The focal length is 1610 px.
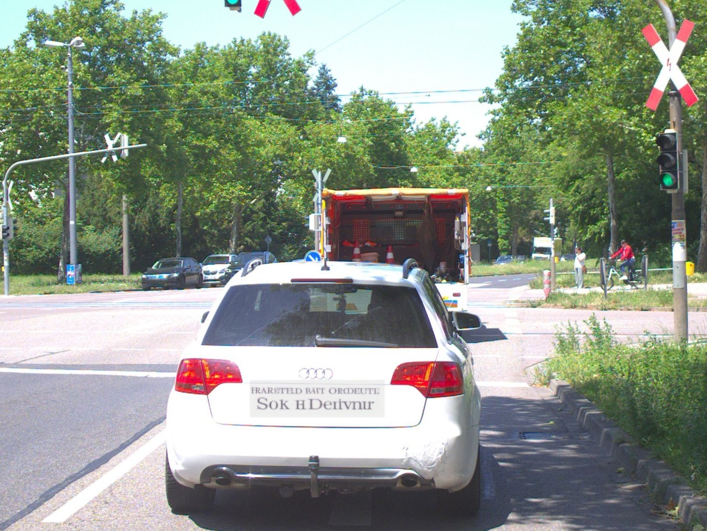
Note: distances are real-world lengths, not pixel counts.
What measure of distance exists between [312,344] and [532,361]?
13328mm

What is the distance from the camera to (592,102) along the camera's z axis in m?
60.4

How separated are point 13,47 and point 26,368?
200 feet

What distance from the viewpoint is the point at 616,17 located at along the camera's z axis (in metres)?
69.1

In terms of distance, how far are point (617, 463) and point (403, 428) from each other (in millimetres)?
3982

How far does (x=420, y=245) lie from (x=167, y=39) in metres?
53.0

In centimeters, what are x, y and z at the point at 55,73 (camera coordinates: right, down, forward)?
(-1362, -874, 7353)

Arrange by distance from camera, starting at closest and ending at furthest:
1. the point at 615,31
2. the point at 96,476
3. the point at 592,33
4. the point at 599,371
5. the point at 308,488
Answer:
the point at 308,488 < the point at 96,476 < the point at 599,371 < the point at 615,31 < the point at 592,33

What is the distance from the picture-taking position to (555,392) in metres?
17.1

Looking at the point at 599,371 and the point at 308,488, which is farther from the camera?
the point at 599,371

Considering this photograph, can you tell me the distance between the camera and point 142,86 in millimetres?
74749

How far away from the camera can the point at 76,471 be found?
10940mm

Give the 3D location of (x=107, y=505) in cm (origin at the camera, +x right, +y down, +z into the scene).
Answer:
(-144, 139, 938)

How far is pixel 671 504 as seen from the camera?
378 inches

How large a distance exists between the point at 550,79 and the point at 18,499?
197ft

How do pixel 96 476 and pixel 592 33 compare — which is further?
pixel 592 33

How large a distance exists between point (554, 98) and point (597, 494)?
193 feet

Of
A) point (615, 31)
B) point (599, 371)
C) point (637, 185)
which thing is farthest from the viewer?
point (637, 185)

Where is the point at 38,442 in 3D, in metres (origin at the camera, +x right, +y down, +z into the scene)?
(-2.47, 1.37, 12.56)

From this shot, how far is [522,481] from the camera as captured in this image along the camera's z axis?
1058 cm

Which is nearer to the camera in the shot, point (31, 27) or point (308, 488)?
point (308, 488)

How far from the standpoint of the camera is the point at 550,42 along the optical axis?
6780 cm

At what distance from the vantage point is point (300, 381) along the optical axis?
8.05 metres
